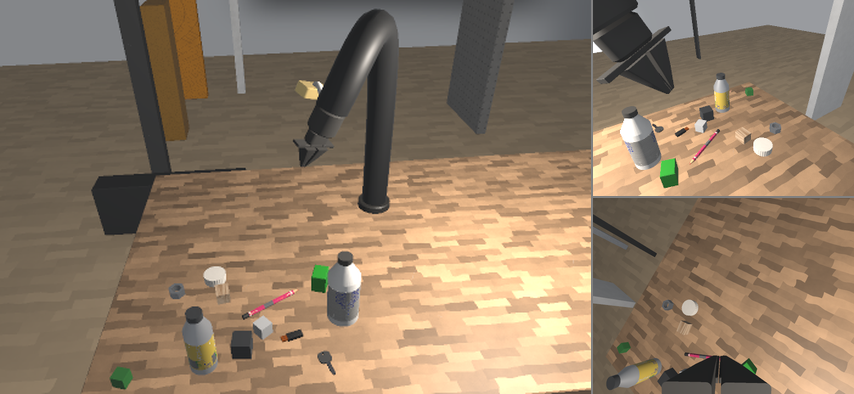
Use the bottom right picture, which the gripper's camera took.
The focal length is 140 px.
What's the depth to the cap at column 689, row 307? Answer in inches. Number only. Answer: 17.2
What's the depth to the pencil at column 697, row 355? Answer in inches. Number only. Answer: 16.1
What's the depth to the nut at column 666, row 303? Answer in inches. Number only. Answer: 19.1
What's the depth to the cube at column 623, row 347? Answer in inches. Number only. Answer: 19.2
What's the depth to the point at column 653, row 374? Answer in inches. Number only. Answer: 16.6
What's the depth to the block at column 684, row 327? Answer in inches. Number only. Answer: 16.6
